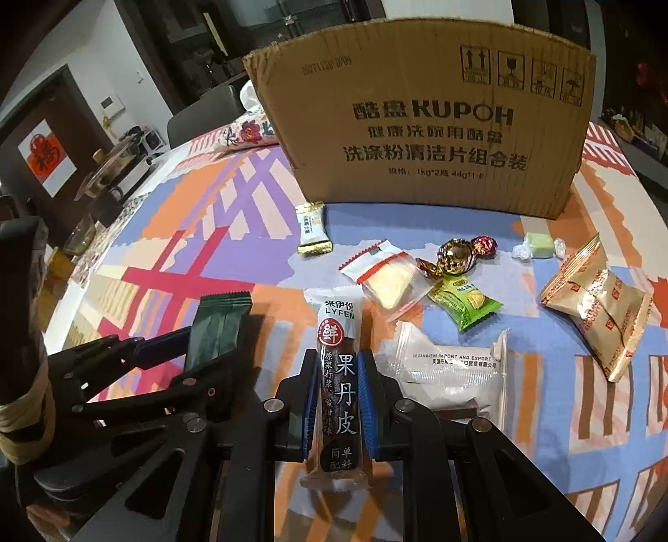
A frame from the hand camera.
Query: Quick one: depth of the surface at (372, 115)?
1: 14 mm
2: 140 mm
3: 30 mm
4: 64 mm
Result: 2
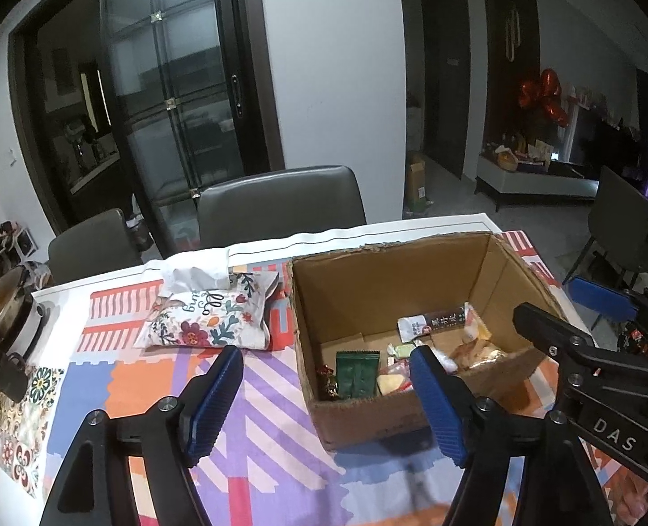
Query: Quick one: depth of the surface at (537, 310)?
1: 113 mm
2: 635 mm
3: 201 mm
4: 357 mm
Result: 1
